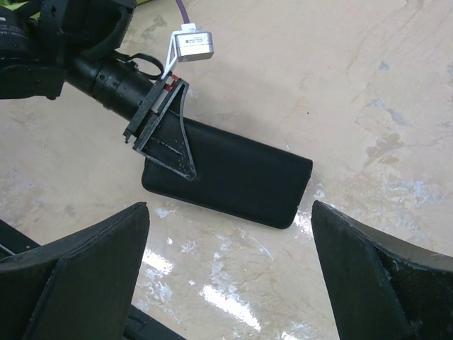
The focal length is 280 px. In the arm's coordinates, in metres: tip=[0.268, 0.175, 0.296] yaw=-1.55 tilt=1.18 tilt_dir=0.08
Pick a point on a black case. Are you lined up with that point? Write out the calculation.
Black case: pixel (249, 180)
Where the gripper would land if lowered straight down: (255, 241)
Gap right in the picture ~ -0.004 m
Gap up in the picture ~ 0.078 m
Picture right, in the arm's axes = (cos(yaw), sin(yaw)) = (cos(-1.55), sin(-1.55)) = (0.021, -1.000)
Picture up, in the arm's axes = (-sin(yaw), cos(yaw)) = (1.000, 0.021)
Move = gap right * picture right + gap up * picture up = -0.004 * (0.021, -1.000) + 0.078 * (1.000, 0.021) = (0.078, 0.006) m
Target = tip + move = (0.268, 0.175) + (0.078, 0.006) = (0.346, 0.181) m
Distance to move = sqrt(0.078**2 + 0.006**2) = 0.078 m
Lined up (within 0.02 m)? 0.078 >= 0.02, so no
